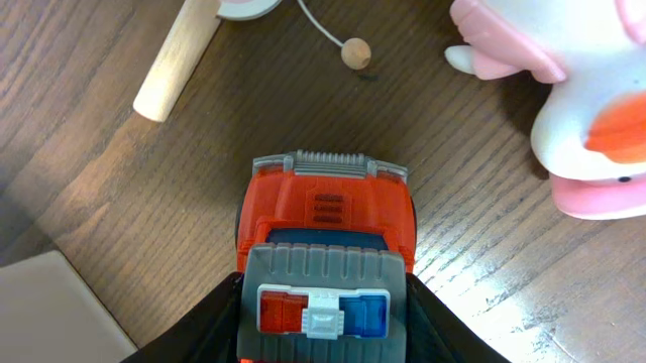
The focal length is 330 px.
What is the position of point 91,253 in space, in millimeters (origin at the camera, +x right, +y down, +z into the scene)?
(-121, 39, 171)

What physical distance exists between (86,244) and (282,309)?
0.15m

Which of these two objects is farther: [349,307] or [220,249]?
[220,249]

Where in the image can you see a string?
[354,52]

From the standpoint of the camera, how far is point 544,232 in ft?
0.43

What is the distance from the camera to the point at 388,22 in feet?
0.43

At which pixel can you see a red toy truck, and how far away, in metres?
(325, 227), 0.091 metres

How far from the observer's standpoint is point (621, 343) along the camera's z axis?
0.13 metres

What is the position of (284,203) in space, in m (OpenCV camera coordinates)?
(-0.010, 0.007, 0.094)

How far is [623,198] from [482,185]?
47 mm

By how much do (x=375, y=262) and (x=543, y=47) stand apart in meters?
0.08

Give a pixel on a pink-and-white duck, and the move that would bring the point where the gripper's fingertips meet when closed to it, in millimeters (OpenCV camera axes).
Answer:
(565, 101), offset (72, -58, 0)

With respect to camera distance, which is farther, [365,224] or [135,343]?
[135,343]

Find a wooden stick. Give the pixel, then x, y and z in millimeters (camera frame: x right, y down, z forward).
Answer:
[178,55], at (-59, -52, 136)

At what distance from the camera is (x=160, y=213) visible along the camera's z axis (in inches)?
6.34

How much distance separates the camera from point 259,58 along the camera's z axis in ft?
0.47

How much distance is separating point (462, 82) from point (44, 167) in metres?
0.21

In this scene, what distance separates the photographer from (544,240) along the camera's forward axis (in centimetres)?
13.0

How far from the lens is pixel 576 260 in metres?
0.13

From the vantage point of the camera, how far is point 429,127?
5.26 inches

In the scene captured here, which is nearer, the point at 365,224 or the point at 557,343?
the point at 365,224
